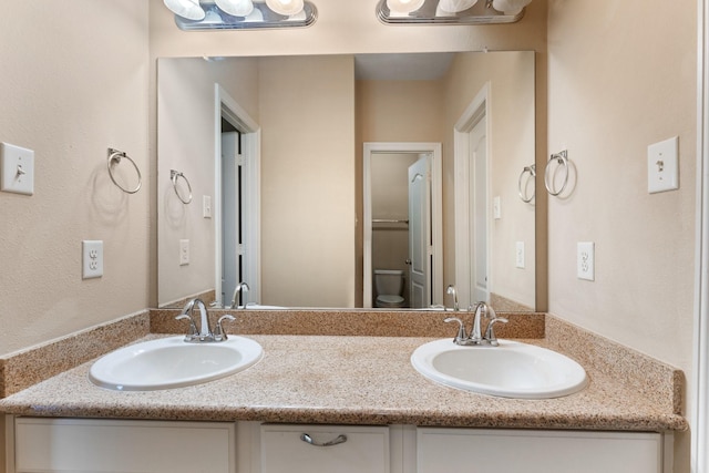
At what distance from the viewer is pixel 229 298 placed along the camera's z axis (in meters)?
1.34

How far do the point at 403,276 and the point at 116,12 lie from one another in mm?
1425

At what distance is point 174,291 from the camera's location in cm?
133

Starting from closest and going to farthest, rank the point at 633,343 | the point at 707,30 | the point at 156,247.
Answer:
the point at 707,30 < the point at 633,343 < the point at 156,247

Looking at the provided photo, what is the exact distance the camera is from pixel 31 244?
84 cm

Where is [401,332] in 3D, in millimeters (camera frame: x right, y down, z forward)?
(186, 380, 1273)

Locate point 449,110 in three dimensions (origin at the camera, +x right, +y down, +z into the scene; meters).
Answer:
(0.40, -0.53, 1.35)

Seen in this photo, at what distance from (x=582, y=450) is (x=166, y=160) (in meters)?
1.63

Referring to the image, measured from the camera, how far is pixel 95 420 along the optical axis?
0.78 metres

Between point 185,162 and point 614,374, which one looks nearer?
point 614,374

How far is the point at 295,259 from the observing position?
1.36 meters

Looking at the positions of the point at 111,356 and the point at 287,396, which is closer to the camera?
the point at 287,396

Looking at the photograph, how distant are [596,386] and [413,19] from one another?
54.0 inches

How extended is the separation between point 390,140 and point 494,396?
0.99 m

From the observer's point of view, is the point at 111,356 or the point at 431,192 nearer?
the point at 111,356

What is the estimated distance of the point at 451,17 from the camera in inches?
49.1

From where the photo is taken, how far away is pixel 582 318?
3.44 feet

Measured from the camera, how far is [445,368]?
1.08 metres

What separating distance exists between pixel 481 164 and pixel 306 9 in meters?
0.93

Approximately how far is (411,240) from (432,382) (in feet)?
1.98

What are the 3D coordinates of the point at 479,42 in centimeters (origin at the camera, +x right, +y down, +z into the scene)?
(49, -77, 127)

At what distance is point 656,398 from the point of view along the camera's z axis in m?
0.75

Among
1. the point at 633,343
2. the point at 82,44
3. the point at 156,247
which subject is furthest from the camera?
the point at 156,247
